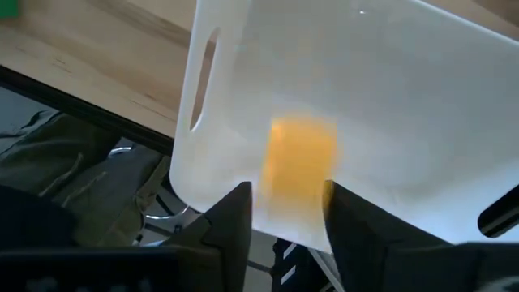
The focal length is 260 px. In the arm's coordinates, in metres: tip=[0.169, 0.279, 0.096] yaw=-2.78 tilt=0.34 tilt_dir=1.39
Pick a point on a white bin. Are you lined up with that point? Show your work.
White bin: at (389, 113)
Spot straight below the gripper: (305, 88)
Error right in the image ≈ 0.061 m
Error up in the image ≈ -0.016 m
Image right, in the arm's axes = (cos(yaw), sin(yaw)) = (cos(-2.78), sin(-2.78)) = (-0.935, -0.354)
Image up, in the arm's axes = (-sin(yaw), cos(yaw)) = (0.354, -0.935)
Move = error right · image right + error up · image up = 0.061 · (-0.935, -0.354) + (-0.016) · (0.354, -0.935) = (-0.063, -0.007) m
Goal = tip + move = (0.169, 0.279) + (-0.063, -0.007) = (0.106, 0.272) m
Distance to move = √((-0.063)² + (-0.007)²) = 0.063 m
Lined up (within 0.02 m)? 0.063 ≥ 0.02, so no
